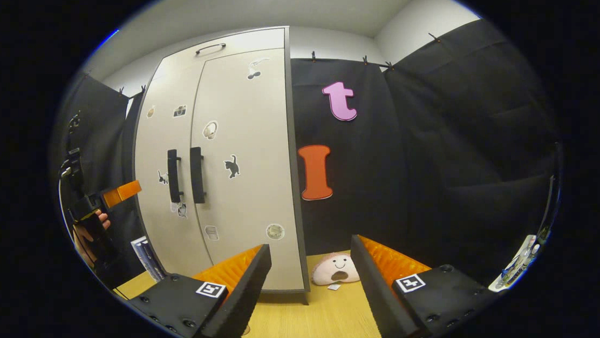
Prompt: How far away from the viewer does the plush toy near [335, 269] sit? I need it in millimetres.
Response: 630 millimetres from the camera.

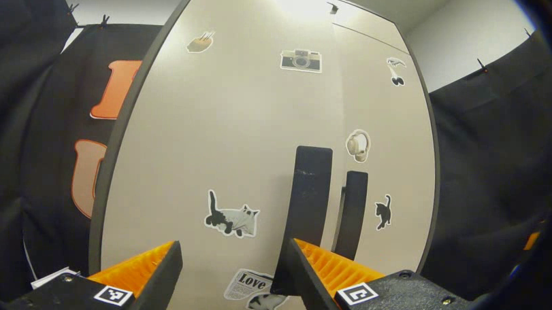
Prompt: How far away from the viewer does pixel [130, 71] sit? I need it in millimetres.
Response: 642 millimetres from the camera.

